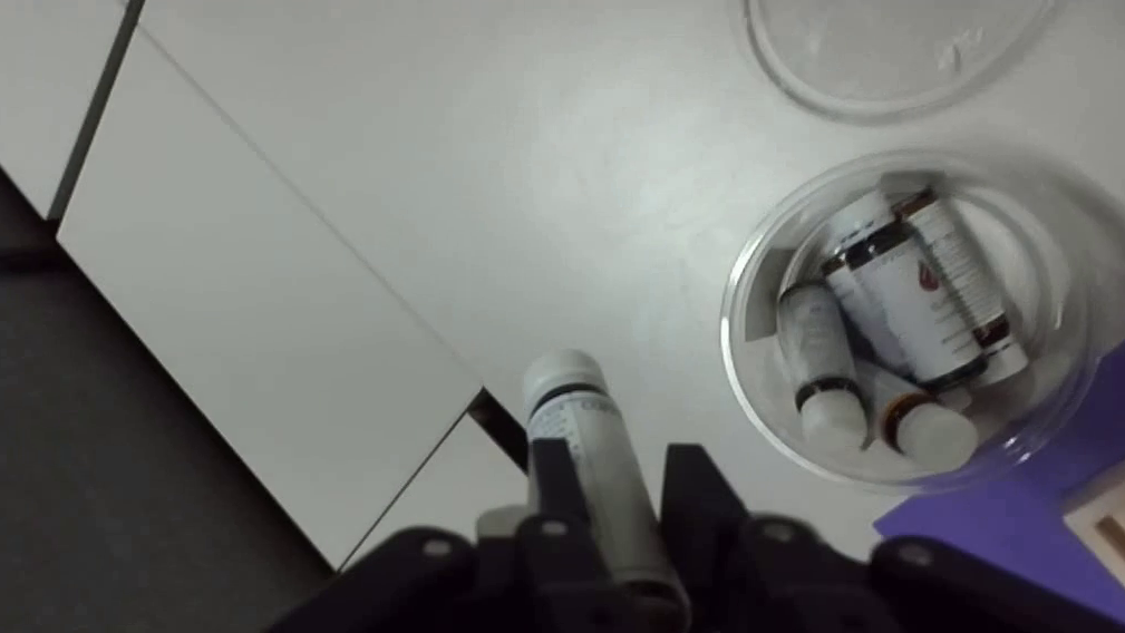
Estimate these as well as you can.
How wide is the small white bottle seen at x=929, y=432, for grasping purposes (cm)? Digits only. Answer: 2.3
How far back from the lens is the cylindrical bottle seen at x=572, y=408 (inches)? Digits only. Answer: 7.4
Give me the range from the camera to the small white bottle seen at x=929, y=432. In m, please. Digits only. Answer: 0.290
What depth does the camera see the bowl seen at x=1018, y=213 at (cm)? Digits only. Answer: 31.6
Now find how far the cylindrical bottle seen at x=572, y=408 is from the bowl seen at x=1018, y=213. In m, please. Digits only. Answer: 0.239
